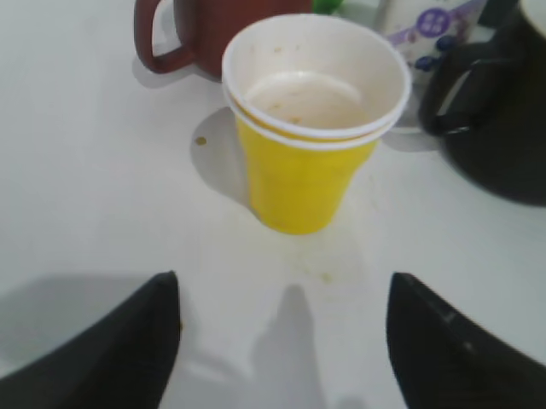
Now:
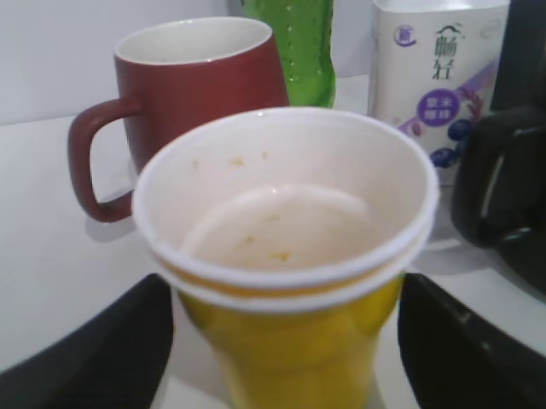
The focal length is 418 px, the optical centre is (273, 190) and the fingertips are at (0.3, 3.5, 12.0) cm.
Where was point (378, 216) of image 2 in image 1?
[367, 104]
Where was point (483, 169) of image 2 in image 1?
[446, 82]
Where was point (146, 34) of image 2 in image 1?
out of view
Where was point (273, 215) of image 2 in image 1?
[296, 91]
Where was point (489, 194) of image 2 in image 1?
[450, 99]
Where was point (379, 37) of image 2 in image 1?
out of view
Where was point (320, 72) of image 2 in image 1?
out of view
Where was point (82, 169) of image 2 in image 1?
[145, 30]
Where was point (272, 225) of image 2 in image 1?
[294, 98]
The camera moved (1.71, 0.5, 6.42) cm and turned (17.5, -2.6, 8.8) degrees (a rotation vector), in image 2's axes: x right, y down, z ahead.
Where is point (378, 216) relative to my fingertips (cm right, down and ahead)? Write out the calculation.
In image 1: (367, 104)
Lens distortion: small
With the camera's turn undone = (367, 104) rotated by (-17.5, 2.6, -8.8) degrees = (381, 218)
Shift in x = 381 - 378 = 3 px, too small to triangulate
Depth ≈ 11.6 cm
Right of the camera = (x - centre x) * depth / focal length = (378 - 273) * 11.6 / 418 = 2.9 cm
Down from the camera = (y - centre y) * depth / focal length = (216 - 190) * 11.6 / 418 = 0.7 cm
From the fingertips = (right, down, depth) - fingertips = (2.9, 0.7, 11.6) - (0.3, 3.5, 12.0) = (2.6, -2.8, -0.4) cm
Would the fingertips close on that exact spot? no
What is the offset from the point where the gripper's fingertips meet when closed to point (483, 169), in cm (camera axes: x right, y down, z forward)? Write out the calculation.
In image 1: (446, 82)
Lens distortion: small
With the camera's turn undone = (446, 82) rotated by (-17.5, 2.6, -8.8) degrees = (453, 185)
Shift in x = 453 - 483 = -30 px
Pixels from centre = 453 - 273 = 180 px
Depth = (focal length * move right - pixels from centre * move ahead) / shift = (418 * 1.71 - 180 * 6.42) / (-30) = (714.78 - 1155.6) / (-30) = -440.82 / (-30) = 14.7 cm
Right of the camera = (x - centre x) * depth / focal length = (483 - 273) * 14.7 / 418 = 7.4 cm
Down from the camera = (y - centre y) * depth / focal length = (169 - 190) * 14.7 / 418 = -0.7 cm
From the fingertips = (right, down, depth) - fingertips = (7.4, -0.7, 14.7) - (0.3, 3.5, 12.0) = (7.1, -4.2, 2.7) cm
Would the fingertips close on that exact spot? no
